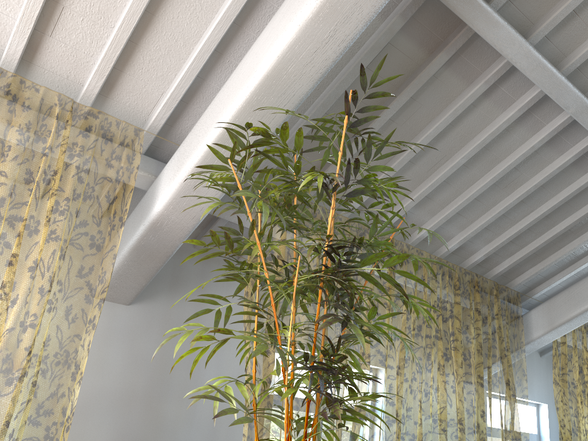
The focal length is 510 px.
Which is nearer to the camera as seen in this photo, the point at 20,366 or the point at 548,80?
the point at 548,80

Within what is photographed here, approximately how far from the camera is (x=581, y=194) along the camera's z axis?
4647 millimetres

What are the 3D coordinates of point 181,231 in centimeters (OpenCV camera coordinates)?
(-72, 7, 325)

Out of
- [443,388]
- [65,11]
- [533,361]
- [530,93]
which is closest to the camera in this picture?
[65,11]

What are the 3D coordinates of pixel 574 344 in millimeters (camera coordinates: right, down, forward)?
(8367, 3708, 15190)

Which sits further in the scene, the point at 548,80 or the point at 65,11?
the point at 548,80

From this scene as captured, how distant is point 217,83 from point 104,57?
670 millimetres

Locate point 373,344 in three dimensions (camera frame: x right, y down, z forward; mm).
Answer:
(1356, 2120, 8682)

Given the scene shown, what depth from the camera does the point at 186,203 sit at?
10.1 ft

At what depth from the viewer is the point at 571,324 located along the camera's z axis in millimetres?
5329

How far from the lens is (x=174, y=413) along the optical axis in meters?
3.79

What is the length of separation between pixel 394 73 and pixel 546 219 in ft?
8.22

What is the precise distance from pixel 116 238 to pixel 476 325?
29.2 feet

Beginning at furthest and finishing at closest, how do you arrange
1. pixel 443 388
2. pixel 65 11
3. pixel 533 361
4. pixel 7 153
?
pixel 443 388 → pixel 7 153 → pixel 533 361 → pixel 65 11

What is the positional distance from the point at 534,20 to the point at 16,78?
916 cm

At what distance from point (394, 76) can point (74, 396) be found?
22.3 feet

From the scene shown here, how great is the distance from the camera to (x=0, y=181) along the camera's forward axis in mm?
9066

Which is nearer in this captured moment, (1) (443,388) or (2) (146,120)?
(2) (146,120)

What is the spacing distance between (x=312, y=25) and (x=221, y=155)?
74cm

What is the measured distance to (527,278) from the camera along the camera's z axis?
5.49 metres

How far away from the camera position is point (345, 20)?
7.79 feet

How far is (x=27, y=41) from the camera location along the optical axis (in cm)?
271

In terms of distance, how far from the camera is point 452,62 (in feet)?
11.0
